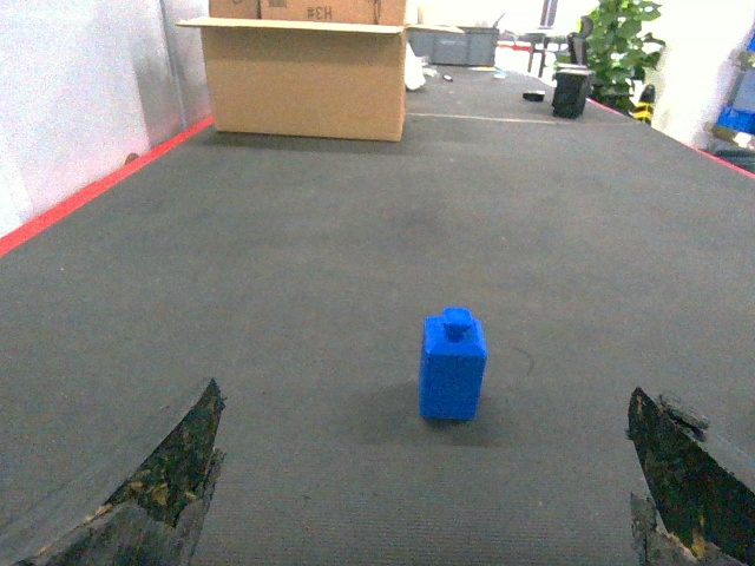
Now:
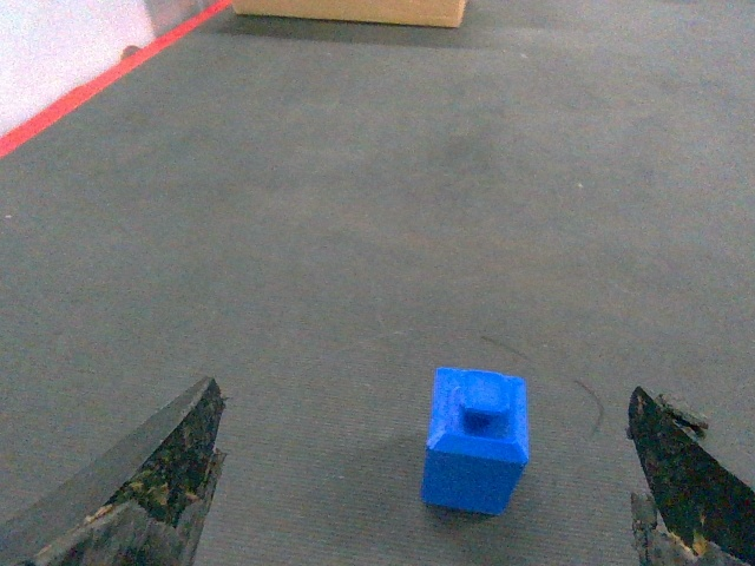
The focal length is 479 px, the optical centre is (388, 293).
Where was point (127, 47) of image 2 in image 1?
[130, 155]
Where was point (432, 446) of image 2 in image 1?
[428, 351]
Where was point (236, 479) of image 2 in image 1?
[288, 413]
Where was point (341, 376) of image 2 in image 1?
[351, 353]
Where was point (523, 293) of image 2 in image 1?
[471, 301]
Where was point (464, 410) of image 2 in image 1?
[446, 327]
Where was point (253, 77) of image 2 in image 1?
[241, 174]
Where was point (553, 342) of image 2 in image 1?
[496, 327]
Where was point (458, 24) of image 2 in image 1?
[399, 139]
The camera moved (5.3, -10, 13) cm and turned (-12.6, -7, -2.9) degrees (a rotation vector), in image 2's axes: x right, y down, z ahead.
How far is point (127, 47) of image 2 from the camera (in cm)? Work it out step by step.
Match in image 1: (130, 155)
Lens distortion: small
With the camera's turn undone = (130, 155) rotated by (12.6, 7, 2.9) degrees = (191, 31)
Shift in x = 191 - 127 = 64 px
Pixels from centre = 191 - 388 = -197 px
Depth = (focal length · move right - pixels from centre · move ahead) / shift = (479 · 5.3 - (-197) · 13) / 64 = (2538.7 - (-2561)) / 64 = 5099.7 / 64 = 79.7 cm
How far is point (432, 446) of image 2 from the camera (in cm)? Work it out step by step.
Match in image 1: (428, 351)
Lens distortion: small
With the camera's turn undone = (428, 351) rotated by (12.6, 7, 2.9) degrees = (487, 249)
Shift in y = 249 - 446 = -197 px
Pixels from centre = 249 - 293 = -44 px
Depth = (focal length · move down - pixels from centre · move ahead) / shift = (479 · (-10) - (-44) · 13) / (-197) = (-4790 - (-572)) / (-197) = -4218 / (-197) = 21.4 cm
